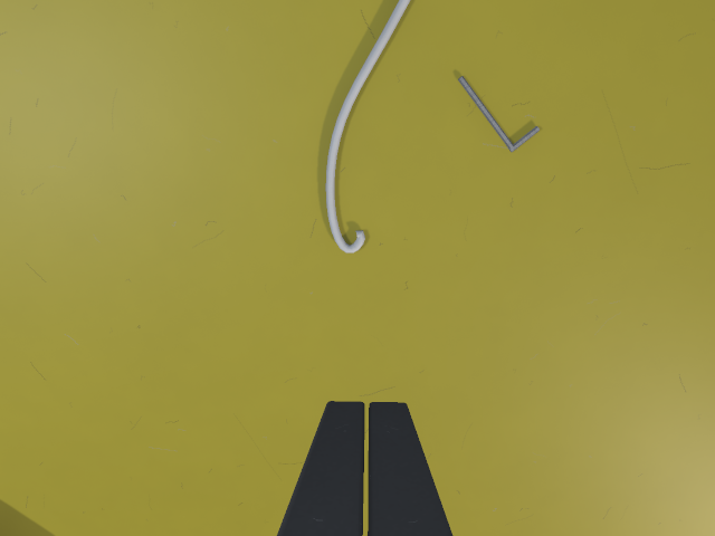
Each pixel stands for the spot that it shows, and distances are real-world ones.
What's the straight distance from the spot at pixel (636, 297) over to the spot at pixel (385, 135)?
8.6 inches

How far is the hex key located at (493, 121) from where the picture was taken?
13.7 inches

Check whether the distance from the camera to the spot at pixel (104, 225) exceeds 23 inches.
no

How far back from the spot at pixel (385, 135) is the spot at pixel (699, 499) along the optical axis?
4.1 inches

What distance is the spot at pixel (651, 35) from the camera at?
13.1 inches

